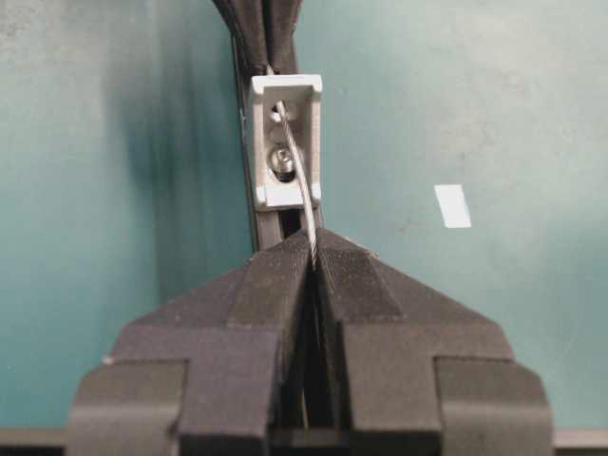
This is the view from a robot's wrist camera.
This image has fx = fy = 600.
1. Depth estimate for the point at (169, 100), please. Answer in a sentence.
From where the picture was taken, the point at (169, 100) is about 8.9 inches away.
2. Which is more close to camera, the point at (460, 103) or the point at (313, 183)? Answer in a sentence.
Checking the point at (460, 103) against the point at (313, 183), the one with less depth is the point at (313, 183).
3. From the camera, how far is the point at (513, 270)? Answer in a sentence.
The camera is separated from the point at (513, 270) by 8.6 inches.
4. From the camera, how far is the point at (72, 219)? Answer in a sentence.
The point at (72, 219) sits 8.0 inches from the camera.
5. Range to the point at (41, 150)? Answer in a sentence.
The distance between the lens and the point at (41, 150) is 8.3 inches.
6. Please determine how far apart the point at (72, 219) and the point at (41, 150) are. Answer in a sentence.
The point at (41, 150) lies at a distance from the point at (72, 219) of about 1.2 inches.
